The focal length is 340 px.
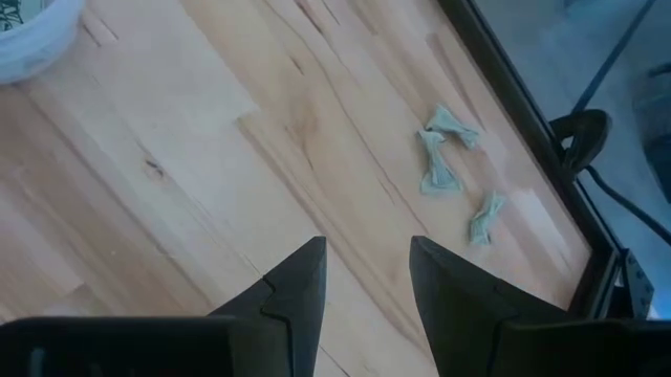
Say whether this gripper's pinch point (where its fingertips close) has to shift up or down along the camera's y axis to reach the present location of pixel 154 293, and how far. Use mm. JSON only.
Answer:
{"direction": "down", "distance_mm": 35}

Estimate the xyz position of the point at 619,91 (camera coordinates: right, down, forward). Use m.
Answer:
(2.119, -0.744, 2.522)

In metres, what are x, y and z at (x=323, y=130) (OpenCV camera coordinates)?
(-0.010, -0.043, 0.240)

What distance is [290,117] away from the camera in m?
0.230

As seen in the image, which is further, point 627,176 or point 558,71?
point 627,176

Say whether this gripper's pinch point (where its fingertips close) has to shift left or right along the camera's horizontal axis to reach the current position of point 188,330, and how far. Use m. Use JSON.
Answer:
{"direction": "left", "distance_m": 0.026}

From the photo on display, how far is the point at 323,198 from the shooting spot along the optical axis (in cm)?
23.0

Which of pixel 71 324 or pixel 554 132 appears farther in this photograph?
pixel 554 132

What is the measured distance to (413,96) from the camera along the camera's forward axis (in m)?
0.289

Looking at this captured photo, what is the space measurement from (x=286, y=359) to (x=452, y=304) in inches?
1.54

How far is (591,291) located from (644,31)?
12.613 feet

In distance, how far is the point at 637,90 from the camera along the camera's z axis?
267.5 cm

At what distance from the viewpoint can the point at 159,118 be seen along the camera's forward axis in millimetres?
191

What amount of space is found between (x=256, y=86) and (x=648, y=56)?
13.061 ft

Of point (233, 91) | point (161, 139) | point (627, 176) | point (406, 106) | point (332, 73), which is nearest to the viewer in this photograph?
point (161, 139)

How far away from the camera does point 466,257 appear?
283 millimetres

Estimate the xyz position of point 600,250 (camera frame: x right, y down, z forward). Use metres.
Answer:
(0.290, 0.067, 0.370)

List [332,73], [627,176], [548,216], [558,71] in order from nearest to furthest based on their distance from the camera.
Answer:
[332,73], [548,216], [558,71], [627,176]

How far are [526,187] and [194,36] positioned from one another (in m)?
0.324

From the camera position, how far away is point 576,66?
229.5 cm

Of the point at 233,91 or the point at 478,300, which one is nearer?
the point at 478,300

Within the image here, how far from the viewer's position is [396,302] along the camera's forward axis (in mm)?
242

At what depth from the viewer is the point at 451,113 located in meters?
0.307

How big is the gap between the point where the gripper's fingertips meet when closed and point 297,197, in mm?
119

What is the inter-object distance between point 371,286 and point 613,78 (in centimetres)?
321.3

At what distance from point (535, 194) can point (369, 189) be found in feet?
0.668

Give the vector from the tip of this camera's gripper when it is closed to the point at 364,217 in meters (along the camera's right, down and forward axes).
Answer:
(0.009, 0.001, 0.133)
